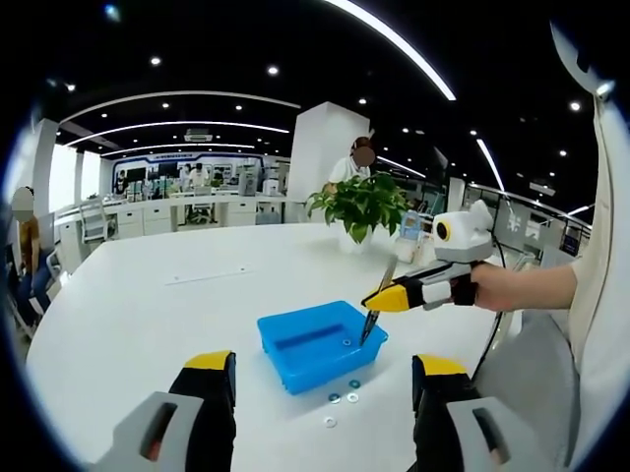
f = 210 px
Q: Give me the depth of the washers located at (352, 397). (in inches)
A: 9in
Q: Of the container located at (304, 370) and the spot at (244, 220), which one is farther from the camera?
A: the spot at (244, 220)
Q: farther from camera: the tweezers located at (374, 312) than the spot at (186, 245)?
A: no
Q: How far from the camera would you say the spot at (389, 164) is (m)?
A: 4.68m
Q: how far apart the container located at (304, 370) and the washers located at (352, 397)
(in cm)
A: 9cm
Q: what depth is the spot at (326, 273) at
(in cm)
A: 62cm
